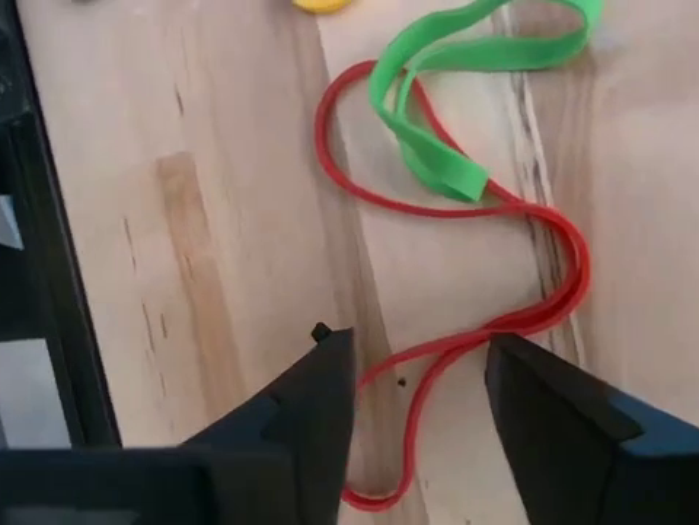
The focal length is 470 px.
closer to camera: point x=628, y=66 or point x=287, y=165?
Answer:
Point x=628, y=66
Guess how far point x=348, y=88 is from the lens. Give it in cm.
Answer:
10 centimeters
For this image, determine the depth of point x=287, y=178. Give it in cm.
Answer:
10 centimeters
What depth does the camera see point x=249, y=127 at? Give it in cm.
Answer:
11 centimeters
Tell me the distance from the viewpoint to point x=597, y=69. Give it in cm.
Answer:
8 centimeters
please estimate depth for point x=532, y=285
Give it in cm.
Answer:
9 centimeters
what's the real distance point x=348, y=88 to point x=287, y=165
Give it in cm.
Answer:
2 centimeters
